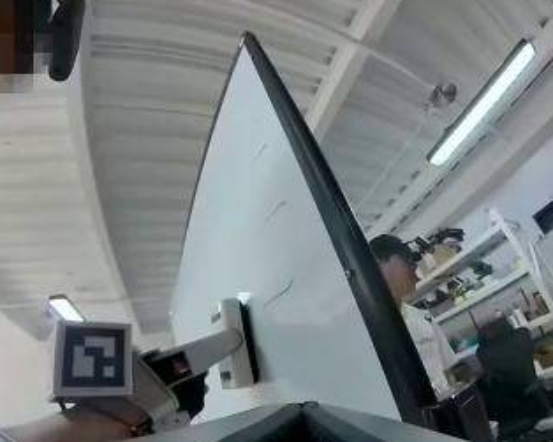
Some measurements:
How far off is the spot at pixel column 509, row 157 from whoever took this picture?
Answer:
About 2.68 m.
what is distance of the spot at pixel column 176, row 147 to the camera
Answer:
About 2.23 m.
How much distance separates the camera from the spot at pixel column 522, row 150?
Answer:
About 2.61 m.
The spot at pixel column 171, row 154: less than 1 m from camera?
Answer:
No.
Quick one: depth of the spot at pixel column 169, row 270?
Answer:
About 3.49 m.
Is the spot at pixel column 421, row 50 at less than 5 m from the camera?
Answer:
Yes.
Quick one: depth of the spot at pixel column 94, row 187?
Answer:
About 2.04 m.
